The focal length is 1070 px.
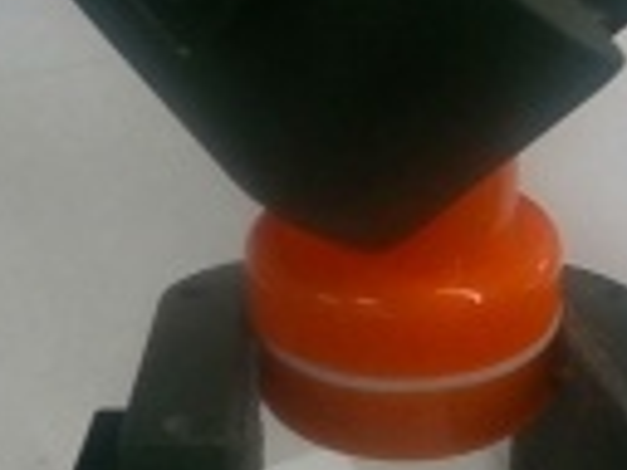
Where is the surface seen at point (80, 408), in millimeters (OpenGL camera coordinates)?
(-41, -31, -185)

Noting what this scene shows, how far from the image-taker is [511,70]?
0.067 meters

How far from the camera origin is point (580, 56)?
67mm

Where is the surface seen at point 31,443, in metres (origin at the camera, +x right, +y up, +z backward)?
(-0.048, -0.035, -0.178)

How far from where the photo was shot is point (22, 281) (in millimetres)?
202

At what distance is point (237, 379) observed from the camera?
0.079 metres

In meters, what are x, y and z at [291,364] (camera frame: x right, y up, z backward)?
(-0.002, -0.010, -0.077)

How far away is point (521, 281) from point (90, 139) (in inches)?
6.78

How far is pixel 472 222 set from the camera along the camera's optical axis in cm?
7.3

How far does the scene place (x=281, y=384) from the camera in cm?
7.9

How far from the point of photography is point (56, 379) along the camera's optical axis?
0.616 ft

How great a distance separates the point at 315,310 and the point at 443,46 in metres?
0.022

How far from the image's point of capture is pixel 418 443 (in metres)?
0.080

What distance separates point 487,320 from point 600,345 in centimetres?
1.5

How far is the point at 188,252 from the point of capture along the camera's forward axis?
217 mm

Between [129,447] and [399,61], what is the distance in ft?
0.104
